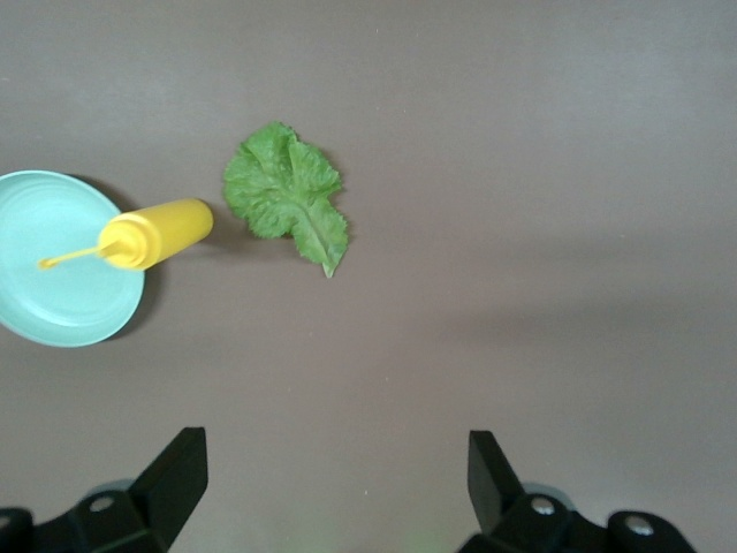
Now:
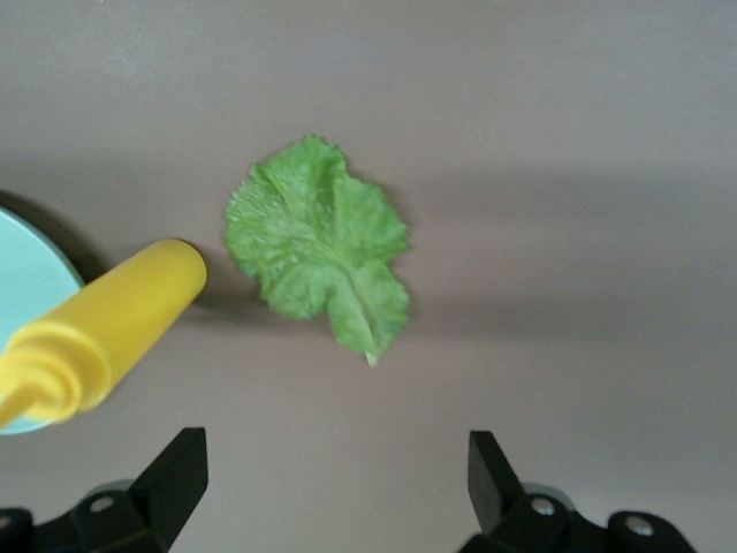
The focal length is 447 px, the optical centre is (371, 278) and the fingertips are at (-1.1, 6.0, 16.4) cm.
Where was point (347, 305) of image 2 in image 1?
[305, 230]
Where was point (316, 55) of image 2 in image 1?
[273, 73]
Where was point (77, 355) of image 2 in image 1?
[146, 230]
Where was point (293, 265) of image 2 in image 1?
[268, 207]
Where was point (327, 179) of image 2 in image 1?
[286, 148]
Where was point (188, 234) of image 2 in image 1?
[199, 193]
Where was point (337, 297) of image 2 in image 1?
[298, 224]
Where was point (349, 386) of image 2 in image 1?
[315, 295]
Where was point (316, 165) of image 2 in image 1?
[277, 139]
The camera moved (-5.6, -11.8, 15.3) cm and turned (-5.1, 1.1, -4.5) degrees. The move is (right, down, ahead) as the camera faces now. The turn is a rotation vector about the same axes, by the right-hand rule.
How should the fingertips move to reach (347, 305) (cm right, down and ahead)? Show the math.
Match in image 1: (305, 230)
Lens distortion: small
With the camera's turn undone = (305, 230) rotated by (5.1, -1.1, 4.5) degrees = (301, 184)
Disparity in y = 184 − 305 = -121 px
Pixels from centre = 184 − 278 = -94 px
Depth = (focal length × move down − pixels from centre × move ahead) / disparity = (447 × (-11.8) − (-94) × 15.3) / (-121) = (-5274.6 − (-1438.2)) / (-121) = -3836.4 / (-121) = 31.7 cm
Right of the camera = (x − centre x) × depth / focal length = (347 − 371) × 31.7 / 447 = -1.7 cm
Down from the camera = (y − centre y) × depth / focal length = (305 − 278) × 31.7 / 447 = 1.9 cm
From the fingertips = (right, down, depth) − fingertips = (-1.7, 1.9, 31.7) − (-1.1, 6.0, 16.4) = (-0.6, -4.1, 15.3) cm
Would closing now pinch that exact spot? no
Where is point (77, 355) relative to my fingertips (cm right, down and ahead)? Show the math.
Match in image 1: (146, 230)
Lens distortion: small
With the camera's turn undone = (146, 230) rotated by (5.1, -1.1, 4.5) degrees = (138, 170)
Disparity in y = 170 − 355 = -185 px
Pixels from centre = 170 − 278 = -108 px
Depth = (focal length × move down − pixels from centre × move ahead) / disparity = (447 × (-11.8) − (-108) × 15.3) / (-185) = (-5274.6 − (-1652.4)) / (-185) = -3622.2 / (-185) = 19.6 cm
Right of the camera = (x − centre x) × depth / focal length = (77 − 371) × 19.6 / 447 = -12.9 cm
Down from the camera = (y − centre y) × depth / focal length = (355 − 278) × 19.6 / 447 = 3.4 cm
From the fingertips = (right, down, depth) − fingertips = (-12.9, 3.4, 19.6) − (-1.1, 6.0, 16.4) = (-11.8, -2.6, 3.2) cm
Would closing now pinch that exact spot? no
